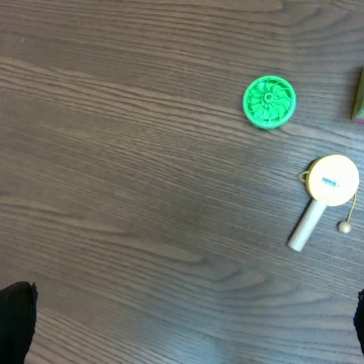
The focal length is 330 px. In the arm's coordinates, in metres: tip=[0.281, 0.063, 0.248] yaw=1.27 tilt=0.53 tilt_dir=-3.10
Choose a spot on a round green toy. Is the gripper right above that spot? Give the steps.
Round green toy: at (269, 103)
Going straight down, the gripper lands at: (244, 225)
Offset right in the picture ≈ 0.025 m
Offset up in the picture ≈ 0.121 m
Picture right, in the arm's axes = (cos(yaw), sin(yaw)) = (cos(1.27), sin(1.27)) = (0.296, 0.955)
Picture up, in the arm's axes = (-sin(yaw), cos(yaw)) = (-0.955, 0.296)
Move = offset right × picture right + offset up × picture up = 0.025 × (0.296, 0.955) + 0.121 × (-0.955, 0.296) = (-0.108, 0.060) m
New position = tip + move = (0.281, 0.063) + (-0.108, 0.060) = (0.173, 0.123) m
Distance to move = √((-0.108)² + 0.060²) = 0.124 m
Lined up (within 0.02 m)? 0.124 ≥ 0.02, so no
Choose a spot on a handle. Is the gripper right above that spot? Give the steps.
Handle: at (308, 225)
Going straight down, the gripper lands at: (244, 225)
Offset right in the picture ≈ 0.064 m
Offset up in the picture ≈ 0.003 m
Picture right, in the arm's axes = (cos(yaw), sin(yaw)) = (cos(1.27), sin(1.27)) = (0.296, 0.955)
Picture up, in the arm's axes = (-sin(yaw), cos(yaw)) = (-0.955, 0.296)
Move = offset right × picture right + offset up × picture up = 0.064 × (0.296, 0.955) + 0.003 × (-0.955, 0.296) = (0.016, 0.062) m
New position = tip + move = (0.281, 0.063) + (0.016, 0.062) = (0.297, 0.125) m
Distance to move = √(0.016² + 0.062²) = 0.064 m
Lined up (within 0.02 m)? 0.064 ≥ 0.02, so no
